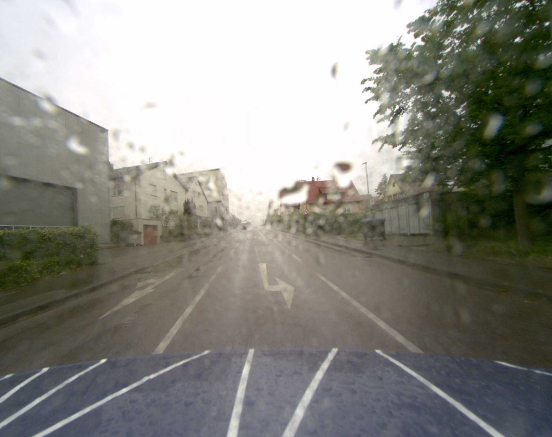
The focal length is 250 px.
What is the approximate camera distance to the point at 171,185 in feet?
112

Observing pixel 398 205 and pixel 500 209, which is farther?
pixel 398 205

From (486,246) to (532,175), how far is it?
314 centimetres

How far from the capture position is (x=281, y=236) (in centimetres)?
2637

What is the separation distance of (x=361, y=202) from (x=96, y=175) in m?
43.2

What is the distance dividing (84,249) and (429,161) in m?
13.5

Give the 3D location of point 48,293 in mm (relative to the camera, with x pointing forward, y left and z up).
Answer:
(6996, 7193, -2363)

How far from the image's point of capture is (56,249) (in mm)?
7868

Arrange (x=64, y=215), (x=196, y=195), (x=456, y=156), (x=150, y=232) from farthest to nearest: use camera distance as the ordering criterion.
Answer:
1. (x=196, y=195)
2. (x=150, y=232)
3. (x=64, y=215)
4. (x=456, y=156)

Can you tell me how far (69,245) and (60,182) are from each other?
1276 cm

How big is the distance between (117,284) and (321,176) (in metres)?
51.3

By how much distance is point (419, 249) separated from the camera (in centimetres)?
1150

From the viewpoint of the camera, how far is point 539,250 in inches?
312

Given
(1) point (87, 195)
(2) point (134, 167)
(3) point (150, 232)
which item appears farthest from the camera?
(2) point (134, 167)

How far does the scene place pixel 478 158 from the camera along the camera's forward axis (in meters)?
7.62

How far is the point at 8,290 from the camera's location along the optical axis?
226 inches

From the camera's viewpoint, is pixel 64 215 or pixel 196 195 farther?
pixel 196 195

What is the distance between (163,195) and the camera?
3160 cm

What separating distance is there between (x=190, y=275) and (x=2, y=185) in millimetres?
15636

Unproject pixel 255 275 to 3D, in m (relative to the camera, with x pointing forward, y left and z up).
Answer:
(7.75, 0.70, -1.80)

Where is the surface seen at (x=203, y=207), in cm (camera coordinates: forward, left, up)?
(5294, 1628, 240)

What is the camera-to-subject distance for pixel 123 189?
28.6m

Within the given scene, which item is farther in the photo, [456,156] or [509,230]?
[509,230]
